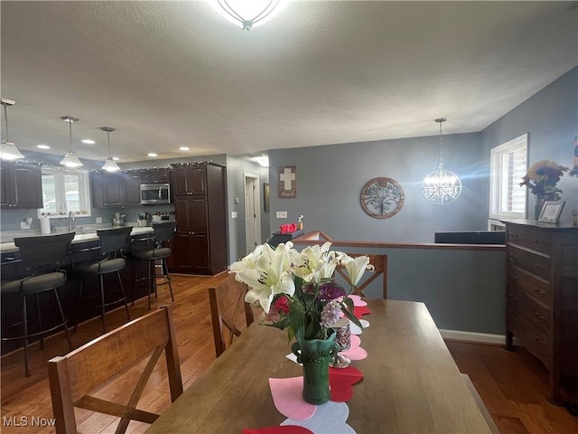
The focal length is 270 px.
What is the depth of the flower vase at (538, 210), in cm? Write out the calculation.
Endpoints: (542, 199), (534, 219)
True span ≈ 18.4 cm
Apparent span = √((542 - 534)² + (219 - 199)²) = 22 px
Distance = focal length × true span / apparent span = 270 × 18.4 / 22 = 225.8 cm
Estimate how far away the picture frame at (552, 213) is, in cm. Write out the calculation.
Endpoints: (537, 221), (564, 201)
True span ≈ 24.9 cm
Apparent span = √((564 - 537)² + (221 - 201)²) = 34 px
Distance = focal length × true span / apparent span = 270 × 24.9 / 34 = 197.7 cm
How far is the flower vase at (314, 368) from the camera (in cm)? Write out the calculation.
Endpoints: (308, 339), (323, 404)
True span ≈ 19.6 cm
Apparent span = √((323 - 308)² + (404 - 339)²) = 67 px
Distance = focal length × true span / apparent span = 270 × 19.6 / 67 = 79.0 cm
